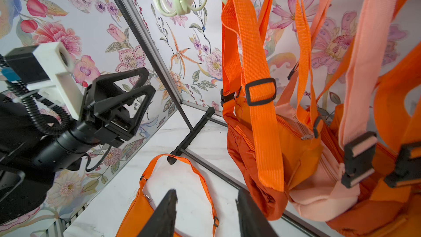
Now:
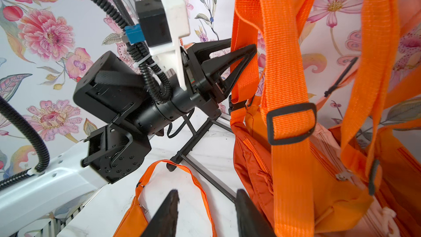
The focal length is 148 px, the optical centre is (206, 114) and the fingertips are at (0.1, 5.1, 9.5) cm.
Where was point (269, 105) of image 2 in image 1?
[246, 80]
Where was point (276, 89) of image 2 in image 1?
[250, 69]
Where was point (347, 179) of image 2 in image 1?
[308, 138]
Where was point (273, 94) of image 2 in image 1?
[248, 73]
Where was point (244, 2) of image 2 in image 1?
[226, 16]
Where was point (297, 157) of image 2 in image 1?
[267, 115]
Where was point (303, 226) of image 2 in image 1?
[276, 167]
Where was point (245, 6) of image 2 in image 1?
[227, 18]
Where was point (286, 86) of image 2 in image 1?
[256, 67]
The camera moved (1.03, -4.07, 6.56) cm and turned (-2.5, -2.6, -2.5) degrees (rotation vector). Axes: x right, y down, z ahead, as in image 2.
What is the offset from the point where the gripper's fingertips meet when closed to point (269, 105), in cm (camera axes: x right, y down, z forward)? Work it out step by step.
Same point in image 1: (246, 80)
Lens distortion: small, but non-square pixels can throw off triangulation
Depth ~ 12.0 cm
Right of the camera = (x - centre x) * depth / focal length = (269 - 206) * 12.0 / 148 = 5.1 cm
Down from the camera = (y - centre y) * depth / focal length = (105 - 114) * 12.0 / 148 = -0.7 cm
From the fingertips = (right, down, depth) - fingertips = (5.1, -0.7, 12.0) - (0.1, 5.1, 9.5) = (5.0, -5.8, 2.5) cm
Is that point where the fingertips would close? no
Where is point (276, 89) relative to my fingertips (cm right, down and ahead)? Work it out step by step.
Same point in image 1: (250, 69)
Lens distortion: small, but non-square pixels can throw off triangulation
Depth ~ 11.7 cm
Right of the camera ~ 5.6 cm
Down from the camera ~ -1.8 cm
From the fingertips = (right, down, depth) - fingertips = (5.6, -1.8, 11.7) - (0.1, 5.1, 9.5) = (5.5, -6.9, 2.2) cm
Is that point where the fingertips would close? no
